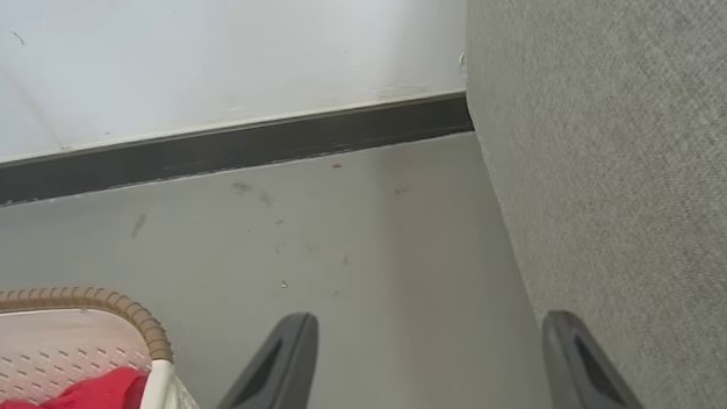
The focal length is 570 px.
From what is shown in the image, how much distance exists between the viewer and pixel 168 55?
1.791 feet

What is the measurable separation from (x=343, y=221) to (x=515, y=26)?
29.5 centimetres

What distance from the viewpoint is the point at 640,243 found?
0.565 ft

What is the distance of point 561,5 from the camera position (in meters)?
0.24

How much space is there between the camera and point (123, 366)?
0.37 meters

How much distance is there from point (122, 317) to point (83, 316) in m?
0.03

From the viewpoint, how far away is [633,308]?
0.18 meters

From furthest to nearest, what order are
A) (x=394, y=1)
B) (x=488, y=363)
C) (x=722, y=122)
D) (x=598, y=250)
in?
(x=394, y=1), (x=488, y=363), (x=598, y=250), (x=722, y=122)

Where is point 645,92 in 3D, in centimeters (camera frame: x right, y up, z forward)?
(8.8, 3.6, 17.6)

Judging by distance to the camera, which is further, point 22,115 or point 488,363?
point 22,115

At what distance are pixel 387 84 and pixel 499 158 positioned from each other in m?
0.22

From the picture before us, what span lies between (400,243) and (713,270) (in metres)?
0.40

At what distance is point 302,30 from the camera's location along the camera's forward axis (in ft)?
1.74

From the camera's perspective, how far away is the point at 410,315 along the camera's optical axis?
18.81 inches

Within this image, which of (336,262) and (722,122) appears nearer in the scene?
(722,122)

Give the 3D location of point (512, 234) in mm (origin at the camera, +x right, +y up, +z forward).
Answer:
(95, -17, 356)

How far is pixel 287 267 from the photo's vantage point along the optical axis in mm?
536

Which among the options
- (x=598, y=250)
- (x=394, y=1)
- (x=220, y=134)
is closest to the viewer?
(x=598, y=250)

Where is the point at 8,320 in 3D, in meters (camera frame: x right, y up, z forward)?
(-0.206, -0.068, 0.353)

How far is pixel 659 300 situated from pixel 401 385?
304 mm

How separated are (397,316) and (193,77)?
0.28m

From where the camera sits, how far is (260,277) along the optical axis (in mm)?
534

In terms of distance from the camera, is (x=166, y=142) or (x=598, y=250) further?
(x=166, y=142)
